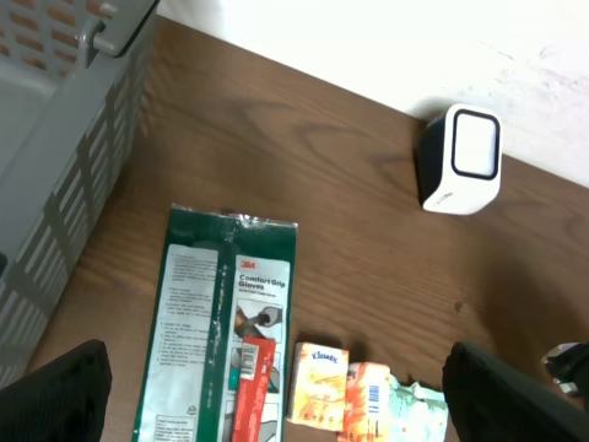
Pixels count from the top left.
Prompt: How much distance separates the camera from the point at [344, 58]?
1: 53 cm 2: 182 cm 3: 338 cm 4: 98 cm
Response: 1

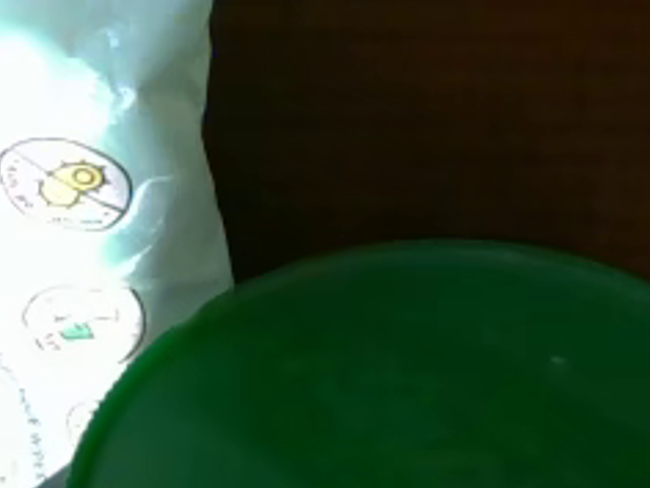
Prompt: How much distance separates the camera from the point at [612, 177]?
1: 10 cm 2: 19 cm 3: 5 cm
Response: 1

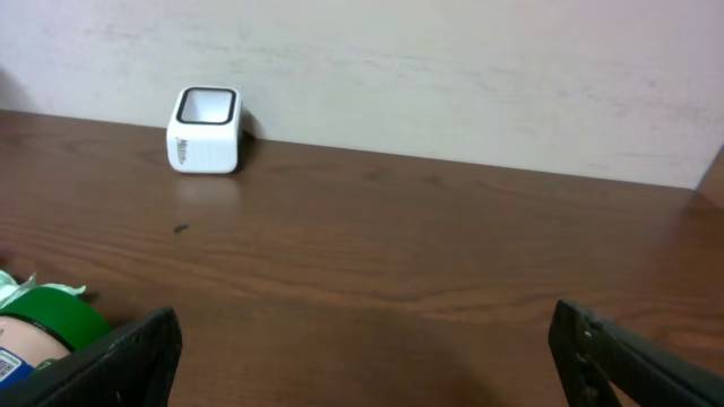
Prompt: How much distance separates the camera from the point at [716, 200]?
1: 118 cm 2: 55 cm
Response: 2

